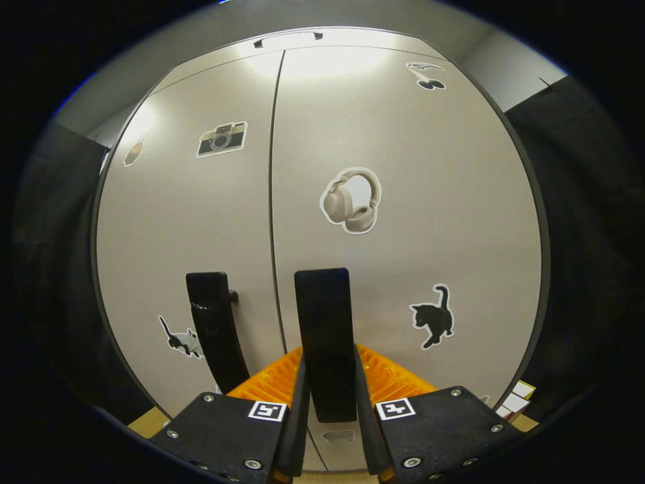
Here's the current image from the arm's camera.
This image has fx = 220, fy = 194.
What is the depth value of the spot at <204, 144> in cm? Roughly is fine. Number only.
17

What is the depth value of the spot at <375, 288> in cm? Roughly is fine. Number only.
15

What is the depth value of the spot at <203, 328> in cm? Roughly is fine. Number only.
11

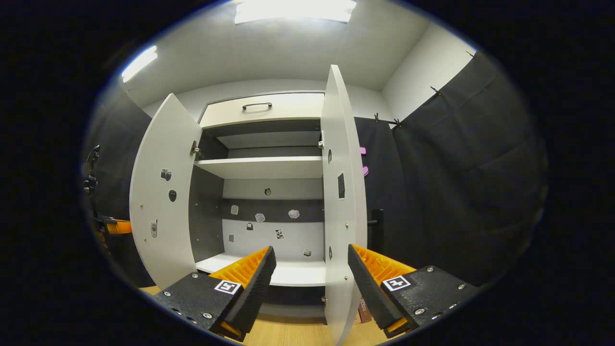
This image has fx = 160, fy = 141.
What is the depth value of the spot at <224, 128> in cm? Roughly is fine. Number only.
53

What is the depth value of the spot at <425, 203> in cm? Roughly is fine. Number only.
78

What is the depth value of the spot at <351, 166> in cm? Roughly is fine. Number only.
19

